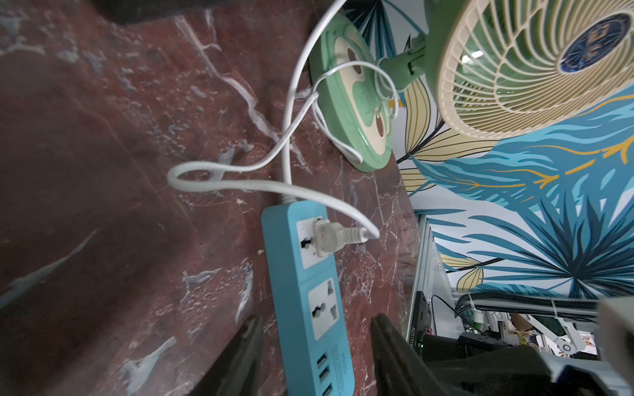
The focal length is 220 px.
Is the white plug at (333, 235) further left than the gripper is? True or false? false
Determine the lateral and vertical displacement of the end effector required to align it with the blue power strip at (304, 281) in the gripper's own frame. left 0.8 centimeters; down 3.8 centimeters
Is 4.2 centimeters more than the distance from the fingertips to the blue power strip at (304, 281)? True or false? false
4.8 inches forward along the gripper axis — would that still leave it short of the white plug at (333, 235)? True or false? false
